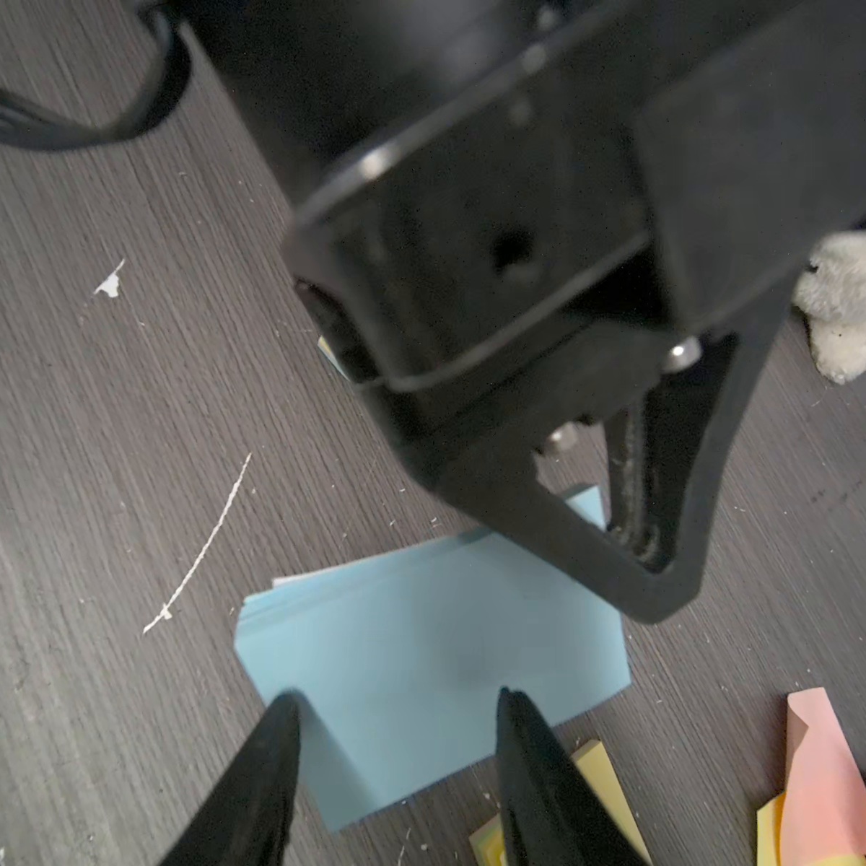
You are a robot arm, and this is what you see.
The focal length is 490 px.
Input: To get the tool pointing straight at the blue page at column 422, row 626, which way do I go and by how much?
Output: 0.2 centimeters right; 1.4 centimeters up
Input: How deep is the blue page relative to the fingertips, in the gripper's pointing direction?
Output: 0.8 centimeters
